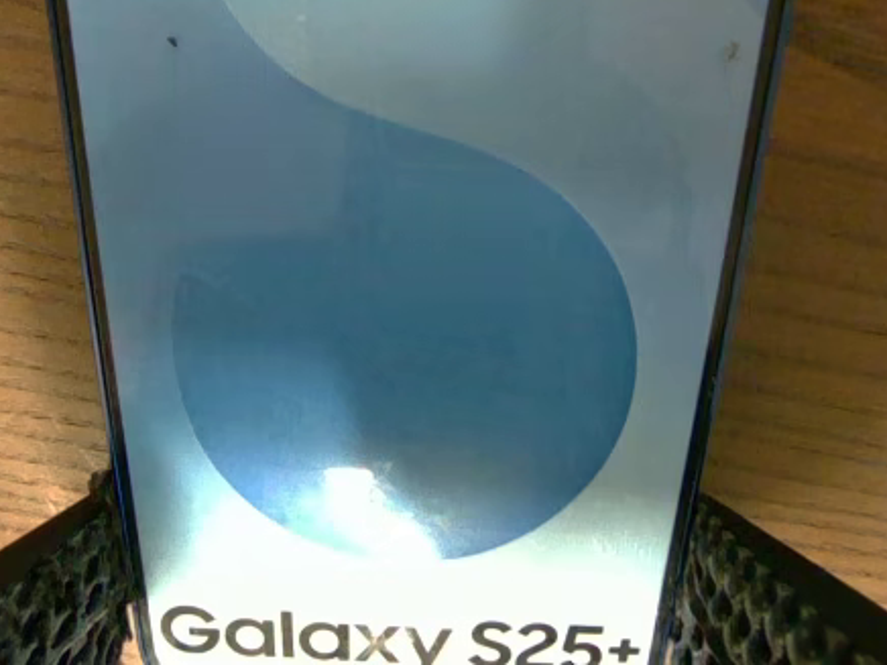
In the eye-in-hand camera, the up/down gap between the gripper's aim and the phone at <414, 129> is 2 inches up.
